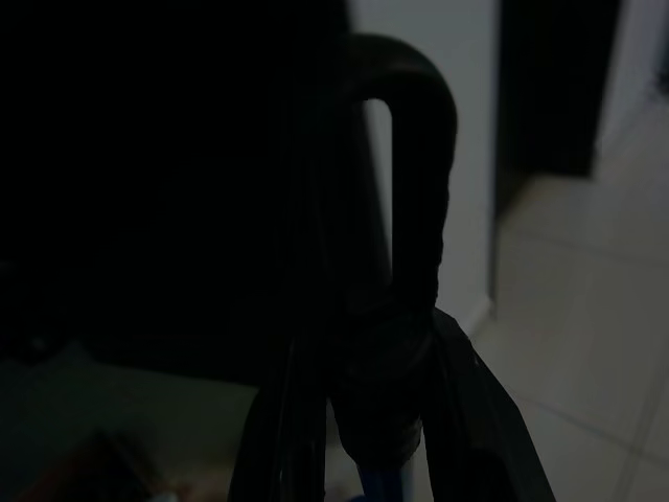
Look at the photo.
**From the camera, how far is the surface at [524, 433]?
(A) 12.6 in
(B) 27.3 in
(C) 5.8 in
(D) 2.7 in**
D

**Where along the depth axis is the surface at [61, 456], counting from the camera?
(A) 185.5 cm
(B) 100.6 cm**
B

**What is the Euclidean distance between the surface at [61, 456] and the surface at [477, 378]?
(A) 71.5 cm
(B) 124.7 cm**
B

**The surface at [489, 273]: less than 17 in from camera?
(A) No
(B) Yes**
A

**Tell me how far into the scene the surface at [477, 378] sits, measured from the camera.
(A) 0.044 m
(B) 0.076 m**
B

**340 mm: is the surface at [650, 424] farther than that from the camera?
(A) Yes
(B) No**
A

